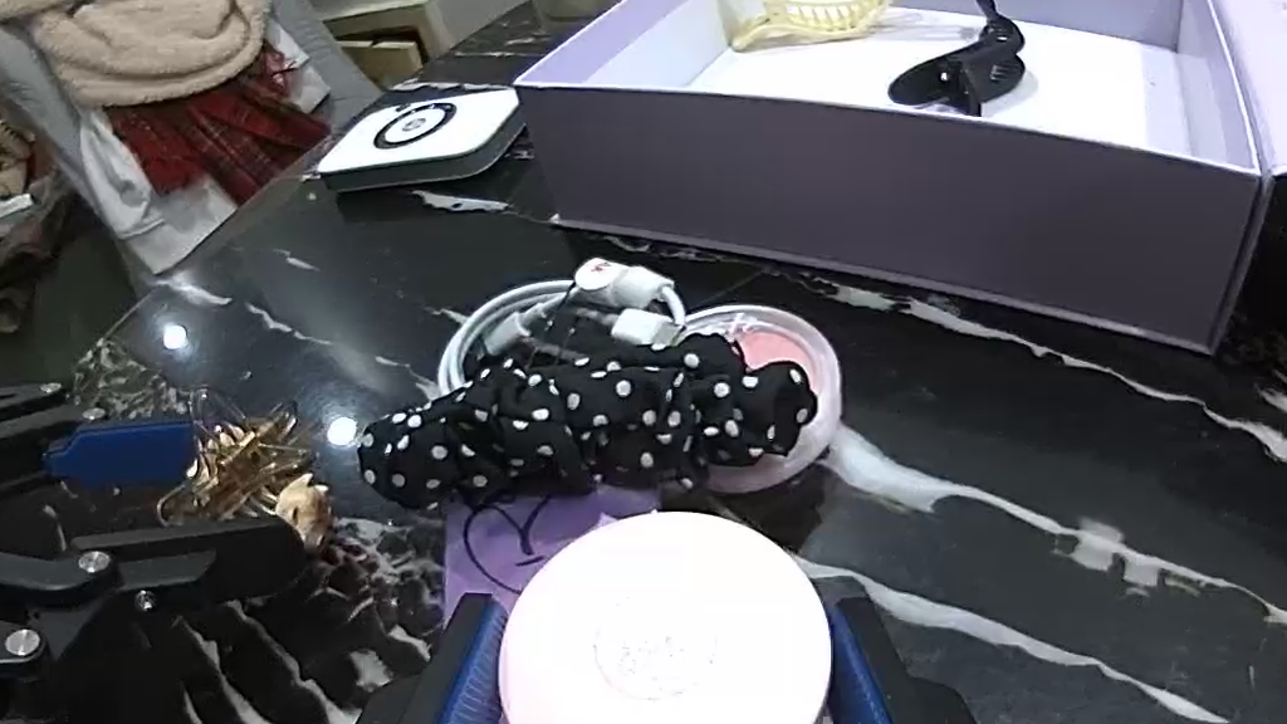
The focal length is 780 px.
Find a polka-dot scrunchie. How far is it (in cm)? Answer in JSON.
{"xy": [636, 415], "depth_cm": 15.5}
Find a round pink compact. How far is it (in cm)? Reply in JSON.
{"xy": [665, 659], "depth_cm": 10.6}
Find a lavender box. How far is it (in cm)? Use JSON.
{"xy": [671, 137], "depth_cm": 21.9}
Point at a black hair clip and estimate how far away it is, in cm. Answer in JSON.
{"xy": [985, 69], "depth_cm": 25.9}
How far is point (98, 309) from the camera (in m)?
0.802
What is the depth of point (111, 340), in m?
0.311
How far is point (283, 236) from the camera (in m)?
0.325
